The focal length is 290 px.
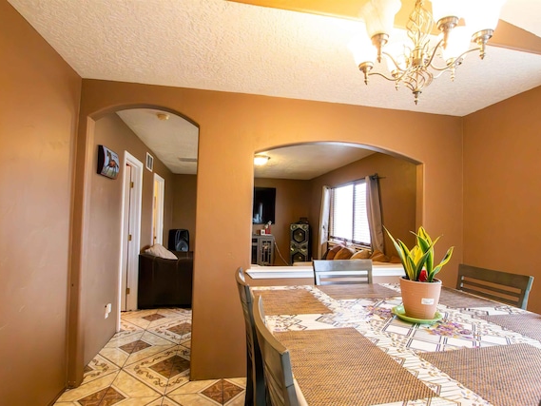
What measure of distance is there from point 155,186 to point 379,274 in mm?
4163

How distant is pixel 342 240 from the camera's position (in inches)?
218

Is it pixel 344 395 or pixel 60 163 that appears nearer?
pixel 344 395

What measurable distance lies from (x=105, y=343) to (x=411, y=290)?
9.23 feet

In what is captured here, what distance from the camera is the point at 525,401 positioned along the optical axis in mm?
728

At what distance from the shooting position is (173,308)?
3.92 m

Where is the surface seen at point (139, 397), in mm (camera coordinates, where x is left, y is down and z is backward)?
(893, 1327, -1973)

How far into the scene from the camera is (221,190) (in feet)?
7.65

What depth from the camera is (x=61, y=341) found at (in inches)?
77.9

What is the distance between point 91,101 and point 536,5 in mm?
2757

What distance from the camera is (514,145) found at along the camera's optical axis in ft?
7.52

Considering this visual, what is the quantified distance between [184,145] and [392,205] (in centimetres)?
302

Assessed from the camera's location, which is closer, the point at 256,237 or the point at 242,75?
the point at 242,75

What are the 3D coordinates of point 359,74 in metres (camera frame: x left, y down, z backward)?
(-0.62, -0.90, -2.02)

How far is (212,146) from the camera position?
2.32 metres

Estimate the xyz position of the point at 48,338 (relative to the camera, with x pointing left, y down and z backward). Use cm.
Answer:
(139, 85, -182)

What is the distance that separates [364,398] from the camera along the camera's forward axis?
2.41ft

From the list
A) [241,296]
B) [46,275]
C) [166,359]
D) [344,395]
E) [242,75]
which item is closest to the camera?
[344,395]

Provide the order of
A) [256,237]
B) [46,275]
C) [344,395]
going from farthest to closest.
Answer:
1. [256,237]
2. [46,275]
3. [344,395]

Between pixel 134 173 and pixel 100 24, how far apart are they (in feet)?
7.82

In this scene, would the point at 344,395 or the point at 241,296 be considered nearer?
the point at 344,395

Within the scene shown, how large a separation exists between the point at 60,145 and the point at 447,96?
288cm

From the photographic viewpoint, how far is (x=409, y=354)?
3.23ft
